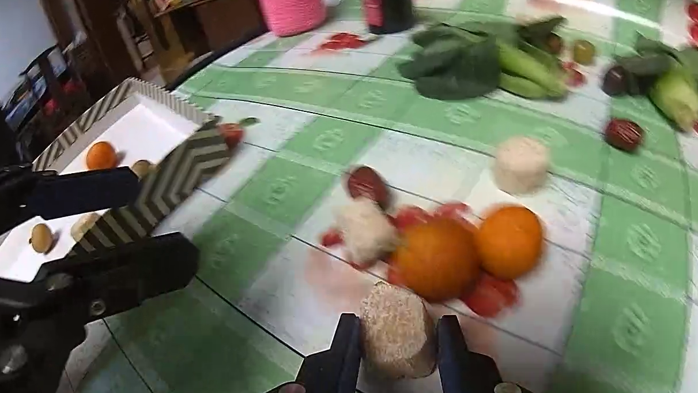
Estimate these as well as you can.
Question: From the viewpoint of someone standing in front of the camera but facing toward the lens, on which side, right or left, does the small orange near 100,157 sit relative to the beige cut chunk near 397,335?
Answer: right

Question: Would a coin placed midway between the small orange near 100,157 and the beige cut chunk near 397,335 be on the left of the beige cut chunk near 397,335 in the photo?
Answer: yes

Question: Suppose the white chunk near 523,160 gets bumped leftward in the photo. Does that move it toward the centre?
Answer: yes

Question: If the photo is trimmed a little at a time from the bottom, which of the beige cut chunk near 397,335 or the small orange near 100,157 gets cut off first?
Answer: the beige cut chunk

